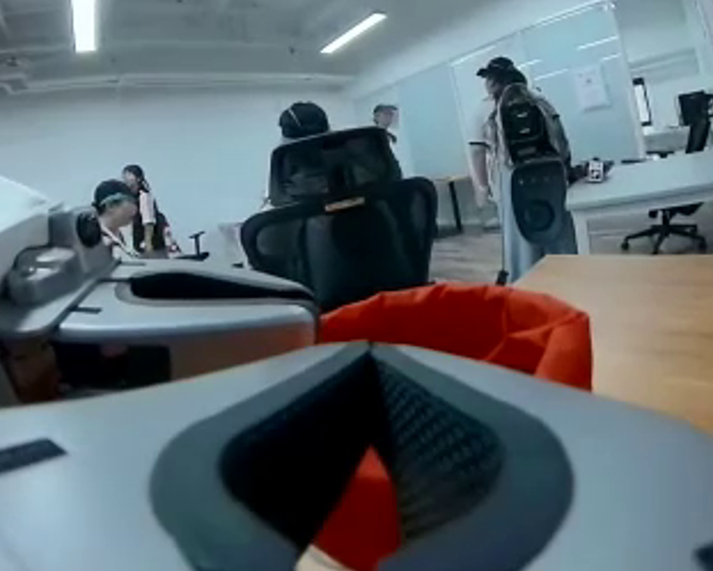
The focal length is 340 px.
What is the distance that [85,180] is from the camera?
358.9 cm

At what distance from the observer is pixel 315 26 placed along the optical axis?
4258 mm

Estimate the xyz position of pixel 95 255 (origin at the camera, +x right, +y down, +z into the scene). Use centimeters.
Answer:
(-13.4, -0.8, 15.8)

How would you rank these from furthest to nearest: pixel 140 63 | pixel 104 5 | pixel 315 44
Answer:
pixel 315 44, pixel 140 63, pixel 104 5

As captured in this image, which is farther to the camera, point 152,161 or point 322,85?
point 322,85

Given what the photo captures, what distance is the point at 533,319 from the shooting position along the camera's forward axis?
0.213 meters

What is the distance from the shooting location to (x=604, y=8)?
7.469 feet

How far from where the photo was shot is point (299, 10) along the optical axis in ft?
12.628

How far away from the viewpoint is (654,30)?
2361 mm

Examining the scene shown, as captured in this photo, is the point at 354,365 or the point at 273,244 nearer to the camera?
the point at 354,365

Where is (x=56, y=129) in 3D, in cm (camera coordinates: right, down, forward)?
(-378.9, -163.7, 325.7)

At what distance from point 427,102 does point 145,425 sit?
5062 millimetres

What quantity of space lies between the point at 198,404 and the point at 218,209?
4.973 meters

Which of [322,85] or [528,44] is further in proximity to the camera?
[322,85]

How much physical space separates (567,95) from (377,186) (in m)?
3.609

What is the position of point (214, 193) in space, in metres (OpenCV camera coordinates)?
(-1.976, -1.184, 4.499)

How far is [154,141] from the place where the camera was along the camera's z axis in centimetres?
395.9

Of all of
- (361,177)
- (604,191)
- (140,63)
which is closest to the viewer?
(361,177)

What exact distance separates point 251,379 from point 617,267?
2.533 ft

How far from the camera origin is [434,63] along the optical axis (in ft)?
13.051

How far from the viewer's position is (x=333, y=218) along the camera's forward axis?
2.779 feet

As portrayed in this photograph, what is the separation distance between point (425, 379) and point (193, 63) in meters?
5.259

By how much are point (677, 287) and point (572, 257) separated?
287 mm
